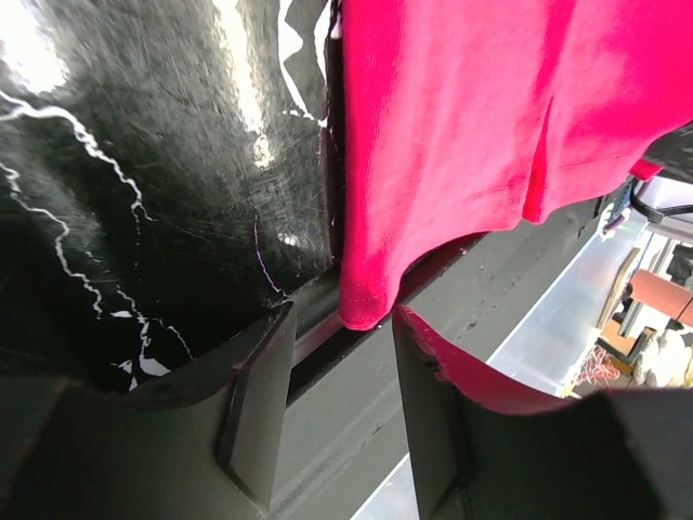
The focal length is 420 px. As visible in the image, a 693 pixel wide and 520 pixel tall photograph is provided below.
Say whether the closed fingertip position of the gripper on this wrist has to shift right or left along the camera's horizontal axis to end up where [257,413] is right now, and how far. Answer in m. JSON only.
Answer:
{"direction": "left", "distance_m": 0.019}

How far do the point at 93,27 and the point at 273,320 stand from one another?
0.080 metres

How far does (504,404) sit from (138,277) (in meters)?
0.075

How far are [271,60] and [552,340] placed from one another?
45.9cm

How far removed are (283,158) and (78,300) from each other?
5.5 centimetres

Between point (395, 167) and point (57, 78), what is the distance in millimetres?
85

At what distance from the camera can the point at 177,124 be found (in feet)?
0.270

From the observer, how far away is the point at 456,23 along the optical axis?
12.4 centimetres

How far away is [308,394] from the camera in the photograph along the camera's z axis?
0.153 meters

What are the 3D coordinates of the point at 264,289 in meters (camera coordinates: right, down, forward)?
(-0.023, 0.007, 0.118)

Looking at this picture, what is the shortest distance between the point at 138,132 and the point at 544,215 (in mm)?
192

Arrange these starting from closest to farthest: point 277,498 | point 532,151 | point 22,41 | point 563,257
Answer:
point 22,41
point 277,498
point 532,151
point 563,257

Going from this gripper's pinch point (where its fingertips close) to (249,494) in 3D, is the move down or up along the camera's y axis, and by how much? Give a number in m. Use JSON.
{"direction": "down", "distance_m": 0.030}

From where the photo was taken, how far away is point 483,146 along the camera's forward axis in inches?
6.58

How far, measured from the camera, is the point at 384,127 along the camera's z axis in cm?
11.6

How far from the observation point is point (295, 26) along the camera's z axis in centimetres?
9.3

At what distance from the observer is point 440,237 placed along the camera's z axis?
0.187 meters

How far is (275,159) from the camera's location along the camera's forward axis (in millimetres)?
103

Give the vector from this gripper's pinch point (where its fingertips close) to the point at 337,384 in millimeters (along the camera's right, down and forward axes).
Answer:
(-2, 27, 15)

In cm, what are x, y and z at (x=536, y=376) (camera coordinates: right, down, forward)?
(21.2, 12.6, 47.2)

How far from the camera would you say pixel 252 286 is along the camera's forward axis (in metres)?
0.114

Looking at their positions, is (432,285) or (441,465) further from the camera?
(432,285)

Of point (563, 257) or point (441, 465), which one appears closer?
point (441, 465)

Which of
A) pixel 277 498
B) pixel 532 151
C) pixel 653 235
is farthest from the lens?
pixel 653 235

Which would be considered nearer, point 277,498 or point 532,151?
point 277,498

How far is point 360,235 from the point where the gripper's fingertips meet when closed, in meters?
0.034

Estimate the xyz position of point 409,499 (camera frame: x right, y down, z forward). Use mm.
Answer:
(44, 170, 301)
